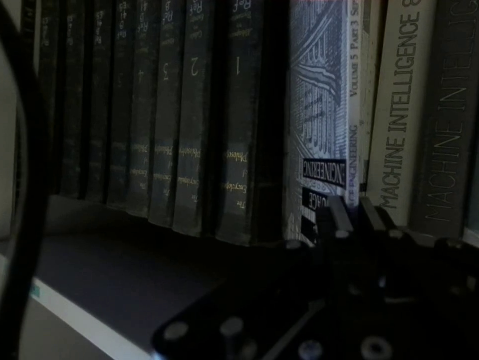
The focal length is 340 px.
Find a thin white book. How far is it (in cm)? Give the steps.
Pixel: (402, 111)
Opposite edges: (375, 107), (422, 113)
Size in pixels = √((422 - 375)² + (113 - 107)²) = 47 px
True size ≈ 4.0 cm
Distance = focal length · true size / size in pixels = 340 · 4.0 / 47 = 28.9 cm
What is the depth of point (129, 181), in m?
0.40
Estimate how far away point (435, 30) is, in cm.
26.9
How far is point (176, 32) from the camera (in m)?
0.33
